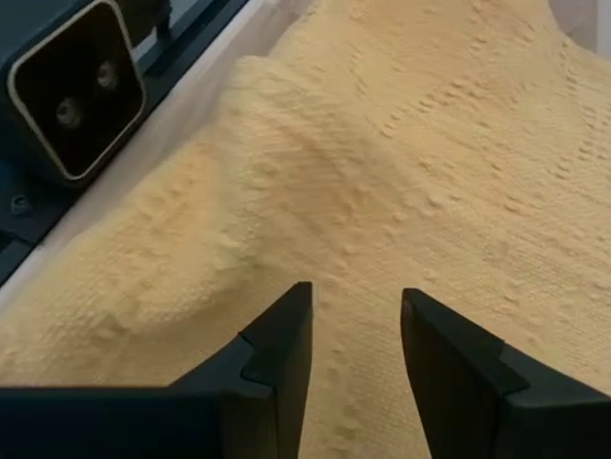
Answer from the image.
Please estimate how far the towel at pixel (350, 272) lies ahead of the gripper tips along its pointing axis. 0.030m
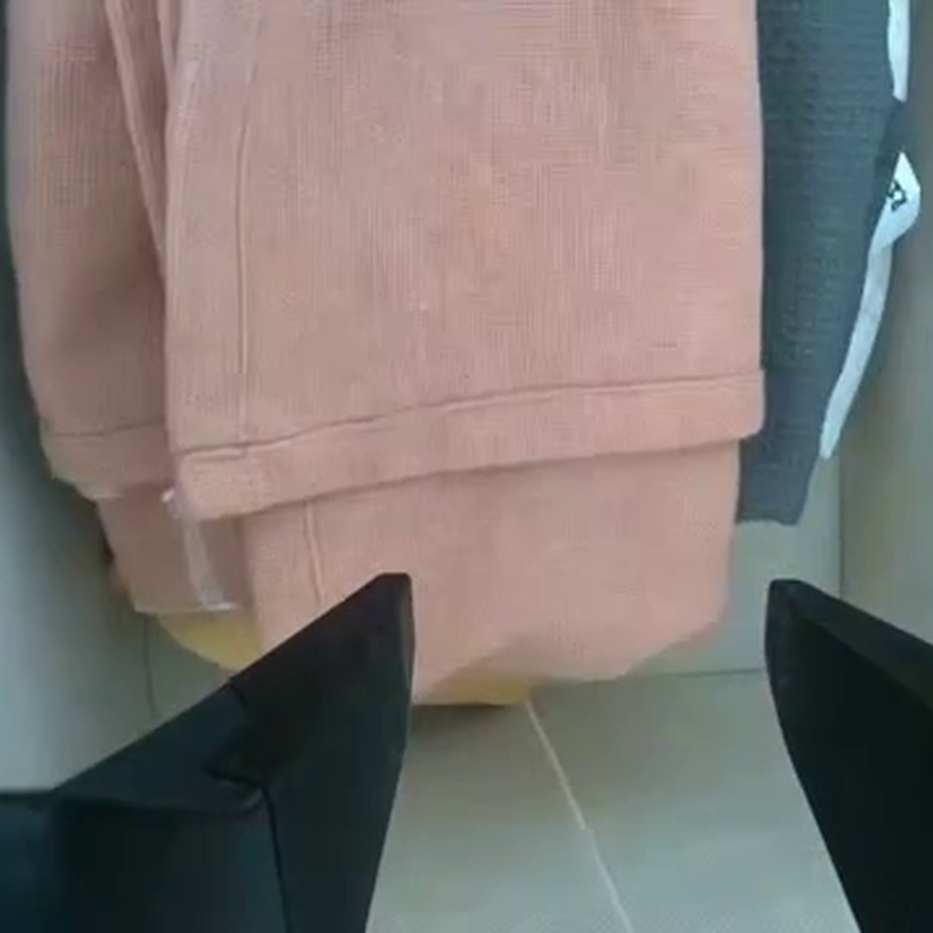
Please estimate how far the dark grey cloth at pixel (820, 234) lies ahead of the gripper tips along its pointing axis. 0.134m
